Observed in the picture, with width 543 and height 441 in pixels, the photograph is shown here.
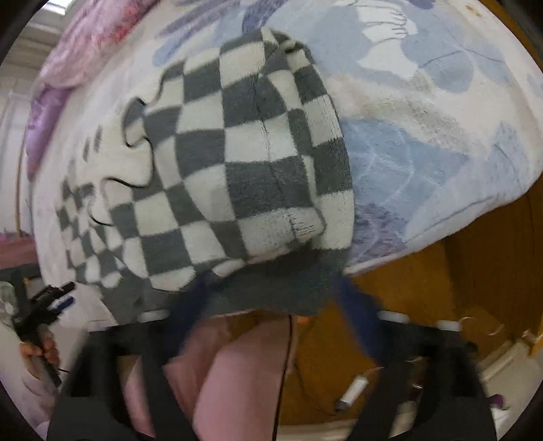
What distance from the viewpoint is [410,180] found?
16.4 centimetres

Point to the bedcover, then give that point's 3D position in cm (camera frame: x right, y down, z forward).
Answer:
(424, 119), at (15.5, -10.3, 15.1)

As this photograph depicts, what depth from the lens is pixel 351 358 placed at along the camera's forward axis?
27.95 inches

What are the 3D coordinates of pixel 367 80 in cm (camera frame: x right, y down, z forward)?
(10.1, -14.8, 16.7)

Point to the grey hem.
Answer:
[272,292]

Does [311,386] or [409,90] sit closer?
[409,90]

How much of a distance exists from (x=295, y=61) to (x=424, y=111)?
0.143m

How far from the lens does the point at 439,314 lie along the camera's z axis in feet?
1.960

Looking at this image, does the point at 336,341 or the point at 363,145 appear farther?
the point at 336,341

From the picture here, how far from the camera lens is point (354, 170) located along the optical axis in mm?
181

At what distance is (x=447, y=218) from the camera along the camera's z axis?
15.4 centimetres

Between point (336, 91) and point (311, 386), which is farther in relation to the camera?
point (311, 386)

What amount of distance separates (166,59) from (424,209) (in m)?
0.436

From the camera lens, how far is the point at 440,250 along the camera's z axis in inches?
23.50

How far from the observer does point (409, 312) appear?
25.49 inches

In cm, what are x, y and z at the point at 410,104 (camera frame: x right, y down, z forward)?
(14.2, -11.9, 15.4)

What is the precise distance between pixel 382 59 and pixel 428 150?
0.116m

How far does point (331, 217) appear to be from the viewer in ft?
0.576

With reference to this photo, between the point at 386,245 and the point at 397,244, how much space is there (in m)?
0.012
